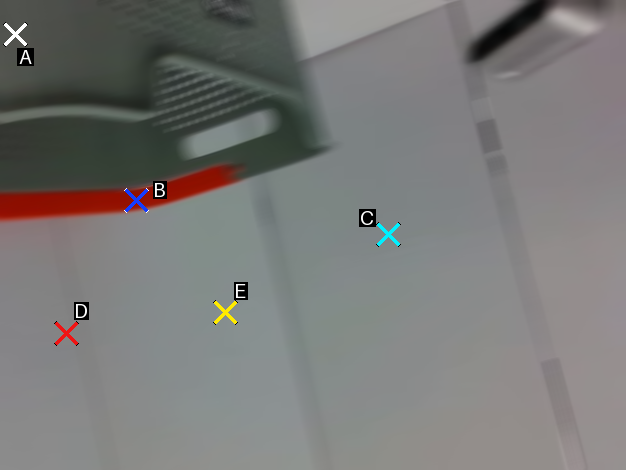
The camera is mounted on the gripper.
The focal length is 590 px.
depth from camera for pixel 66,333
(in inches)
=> 23.7 inches.
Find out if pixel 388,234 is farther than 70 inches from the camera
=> No.
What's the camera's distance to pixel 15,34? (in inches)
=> 10.8 inches.
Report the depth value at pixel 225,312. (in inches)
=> 32.9 inches.
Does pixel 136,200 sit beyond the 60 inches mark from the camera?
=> No.
